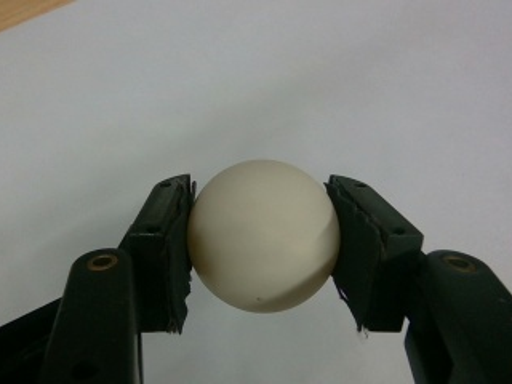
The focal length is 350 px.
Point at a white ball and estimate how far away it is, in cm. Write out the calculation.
Pixel: (263, 229)
Edges: (263, 160), (263, 311)
Size in pixels = 311 − 160 = 151 px
Physical size ≈ 3.7 cm
Depth = focal length × physical size / size in pixels = 350 × 3.7 / 151 = 8.6 cm
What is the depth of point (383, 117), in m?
0.226
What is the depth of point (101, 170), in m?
0.208
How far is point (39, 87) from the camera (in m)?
0.225
